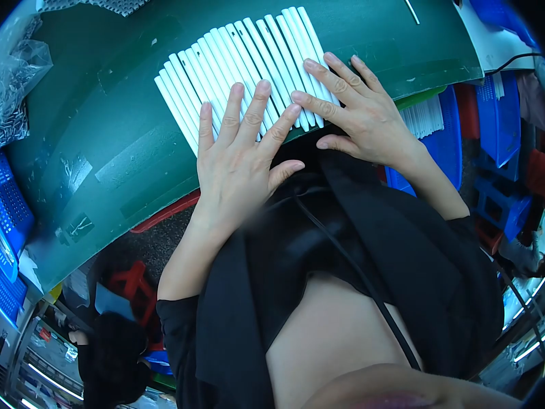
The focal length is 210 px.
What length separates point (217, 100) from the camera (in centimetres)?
22.0

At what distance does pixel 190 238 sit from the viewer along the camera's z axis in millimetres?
252

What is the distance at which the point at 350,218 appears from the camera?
0.21 m

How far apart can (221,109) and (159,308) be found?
32.0cm

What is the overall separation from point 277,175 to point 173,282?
22.0 cm

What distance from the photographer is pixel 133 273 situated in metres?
1.36

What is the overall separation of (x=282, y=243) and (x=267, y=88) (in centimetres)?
17.2

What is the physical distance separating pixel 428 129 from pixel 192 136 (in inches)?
27.57

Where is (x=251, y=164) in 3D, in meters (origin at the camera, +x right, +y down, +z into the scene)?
(-0.023, -0.044, 0.230)

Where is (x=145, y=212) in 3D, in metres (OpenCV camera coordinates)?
(-0.199, 0.010, 0.285)

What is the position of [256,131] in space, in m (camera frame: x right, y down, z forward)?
(-0.017, -0.083, 0.228)

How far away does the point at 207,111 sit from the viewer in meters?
0.21

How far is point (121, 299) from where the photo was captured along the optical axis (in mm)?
1028

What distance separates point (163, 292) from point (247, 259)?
192 millimetres

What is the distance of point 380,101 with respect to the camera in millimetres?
210

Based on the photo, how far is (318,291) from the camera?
0.17 m

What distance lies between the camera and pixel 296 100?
0.22 meters
